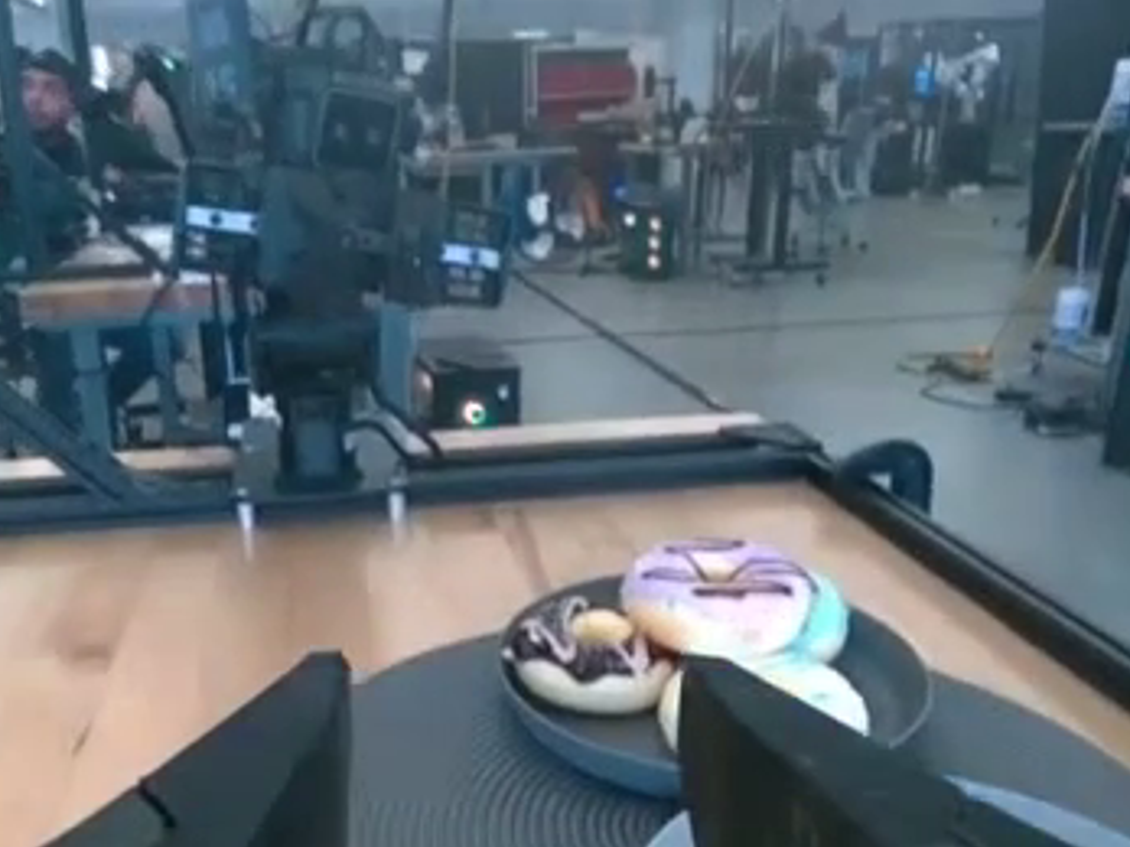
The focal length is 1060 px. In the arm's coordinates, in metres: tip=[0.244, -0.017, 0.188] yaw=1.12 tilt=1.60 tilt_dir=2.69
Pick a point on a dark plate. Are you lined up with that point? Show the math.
Dark plate: at (610, 747)
Where the gripper would land, going straight down: below the image
Error right in the image ≈ 0.059 m
Error up in the image ≈ 0.279 m
Image right, in the arm's axes = (cos(yaw), sin(yaw)) = (cos(1.12), sin(1.12)) = (0.436, 0.900)
Image up, in the arm's axes = (-sin(yaw), cos(yaw)) = (-0.900, 0.436)
Move = error right × image right + error up × image up = 0.059 × (0.436, 0.900) + 0.279 × (-0.900, 0.436) = (-0.225, 0.175) m
Goal = tip + move = (0.244, -0.017) + (-0.225, 0.175) = (0.019, 0.158) m
Distance to move = √((-0.225)² + 0.175²) = 0.285 m
Lined up (within 0.02 m)? 0.285 ≥ 0.02, so no
